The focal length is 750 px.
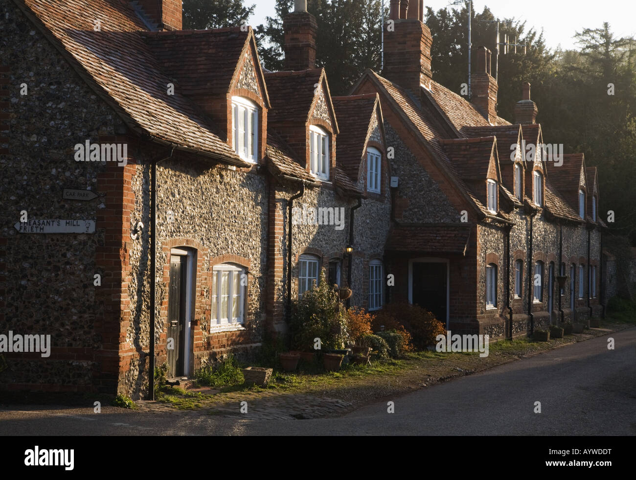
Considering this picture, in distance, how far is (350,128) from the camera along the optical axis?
22047 mm

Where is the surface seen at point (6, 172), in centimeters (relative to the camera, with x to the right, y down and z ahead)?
(-506, -110, 1214)

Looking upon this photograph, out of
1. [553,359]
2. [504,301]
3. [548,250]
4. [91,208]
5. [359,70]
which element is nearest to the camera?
[91,208]

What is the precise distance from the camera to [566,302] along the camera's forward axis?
3391cm

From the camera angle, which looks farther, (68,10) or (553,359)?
(553,359)

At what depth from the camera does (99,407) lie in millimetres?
10992

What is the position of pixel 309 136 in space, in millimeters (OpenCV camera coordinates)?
(-201, -2575, 18625)

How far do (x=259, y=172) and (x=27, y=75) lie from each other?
536 centimetres

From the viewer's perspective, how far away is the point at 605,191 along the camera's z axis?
4172 centimetres

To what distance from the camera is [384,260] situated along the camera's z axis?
23188 millimetres

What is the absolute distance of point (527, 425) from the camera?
10.3m

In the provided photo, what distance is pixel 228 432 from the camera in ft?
31.4

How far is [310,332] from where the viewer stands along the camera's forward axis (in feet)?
54.4

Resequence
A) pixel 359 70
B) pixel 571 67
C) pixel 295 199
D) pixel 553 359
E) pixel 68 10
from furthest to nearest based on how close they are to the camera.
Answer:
1. pixel 571 67
2. pixel 359 70
3. pixel 553 359
4. pixel 295 199
5. pixel 68 10

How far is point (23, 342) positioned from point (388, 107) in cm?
1546

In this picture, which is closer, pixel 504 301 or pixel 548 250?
pixel 504 301

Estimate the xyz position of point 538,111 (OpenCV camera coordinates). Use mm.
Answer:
(14872, -8649, 50375)

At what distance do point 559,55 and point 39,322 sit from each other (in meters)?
60.2

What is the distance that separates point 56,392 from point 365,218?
11723 mm

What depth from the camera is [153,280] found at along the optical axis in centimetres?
1237

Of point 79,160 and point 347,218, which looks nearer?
point 79,160

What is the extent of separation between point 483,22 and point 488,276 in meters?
28.9

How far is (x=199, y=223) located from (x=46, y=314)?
3266 millimetres
